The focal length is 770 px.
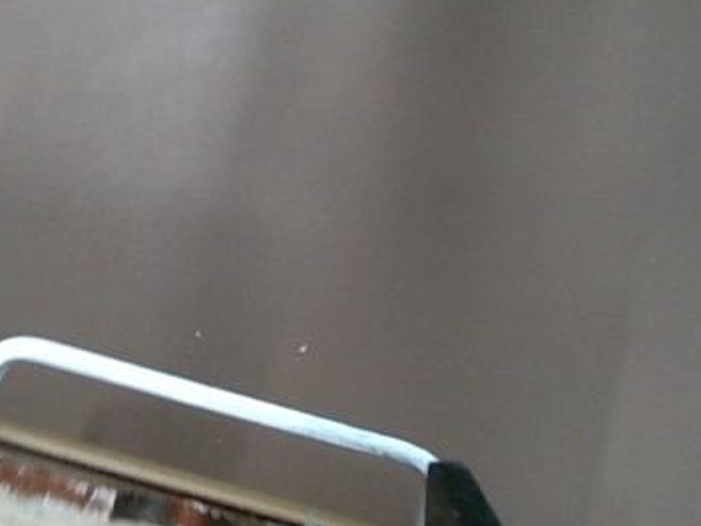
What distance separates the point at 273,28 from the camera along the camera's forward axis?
1.377 ft

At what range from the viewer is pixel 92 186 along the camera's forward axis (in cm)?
39.9

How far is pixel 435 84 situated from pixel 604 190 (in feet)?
0.358

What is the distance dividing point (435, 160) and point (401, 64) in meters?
0.057

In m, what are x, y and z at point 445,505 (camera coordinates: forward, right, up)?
(0.143, 0.016, -0.043)

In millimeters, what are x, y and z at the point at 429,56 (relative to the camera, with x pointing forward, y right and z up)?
(433, 43, 115)

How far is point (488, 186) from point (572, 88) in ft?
0.244

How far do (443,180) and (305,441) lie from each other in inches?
6.20

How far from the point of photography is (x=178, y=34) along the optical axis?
411 mm

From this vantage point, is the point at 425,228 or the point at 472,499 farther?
the point at 425,228

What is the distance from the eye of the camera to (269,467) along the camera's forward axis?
0.404 metres

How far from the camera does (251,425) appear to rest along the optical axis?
404 millimetres

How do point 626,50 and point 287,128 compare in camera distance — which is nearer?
point 287,128

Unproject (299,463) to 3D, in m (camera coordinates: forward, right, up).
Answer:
(0.407, -0.027, -0.103)

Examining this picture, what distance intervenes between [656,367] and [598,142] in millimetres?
125

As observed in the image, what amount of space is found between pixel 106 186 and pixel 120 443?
13.5 centimetres

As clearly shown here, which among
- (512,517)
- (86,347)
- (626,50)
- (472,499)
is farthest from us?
(626,50)

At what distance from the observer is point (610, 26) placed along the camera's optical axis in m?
0.450

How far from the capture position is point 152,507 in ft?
0.720

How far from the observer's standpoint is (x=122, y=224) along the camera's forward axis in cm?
40.0

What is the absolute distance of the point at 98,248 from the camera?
39.7cm

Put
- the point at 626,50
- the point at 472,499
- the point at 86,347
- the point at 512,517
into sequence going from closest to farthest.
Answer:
the point at 472,499, the point at 86,347, the point at 512,517, the point at 626,50
